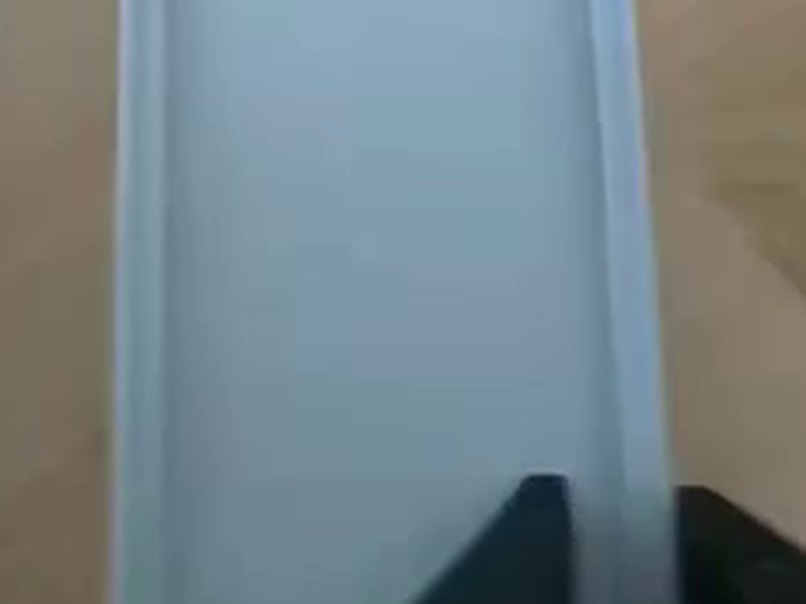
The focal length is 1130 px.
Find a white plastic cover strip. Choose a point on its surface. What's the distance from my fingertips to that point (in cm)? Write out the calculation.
Where the fingertips would meet: pixel (633, 539), depth ≈ 11.0 cm
White plastic cover strip: pixel (392, 312), depth ≈ 9.9 cm
Forward = object depth − fingertip depth = 9.9 − 11.0 = -1.1 cm
Right of the fingertips ≈ -2.2 cm
Down from the fingertips ≈ -2.2 cm
Straight-line distance = √(forward² + right² + down²) = √((-1.1)² + (-2.2)² + (-2.2)²) = 3.3 cm
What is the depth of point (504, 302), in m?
0.100
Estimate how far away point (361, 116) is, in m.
0.102
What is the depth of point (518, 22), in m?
0.104
